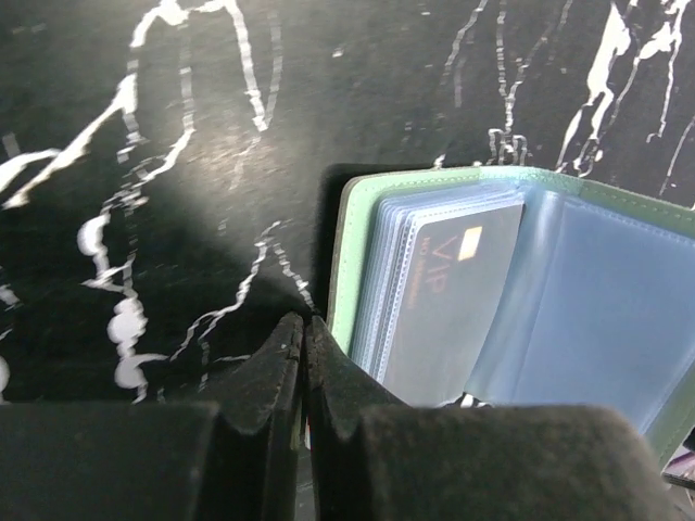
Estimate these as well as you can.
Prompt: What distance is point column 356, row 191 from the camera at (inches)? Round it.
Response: about 5 inches

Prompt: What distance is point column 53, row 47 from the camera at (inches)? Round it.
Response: about 3 inches

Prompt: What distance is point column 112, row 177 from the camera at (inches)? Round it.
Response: about 4 inches

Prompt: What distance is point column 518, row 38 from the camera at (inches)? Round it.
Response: about 6 inches

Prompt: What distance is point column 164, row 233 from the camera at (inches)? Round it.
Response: about 4 inches

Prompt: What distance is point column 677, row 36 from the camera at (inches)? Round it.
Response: about 8 inches

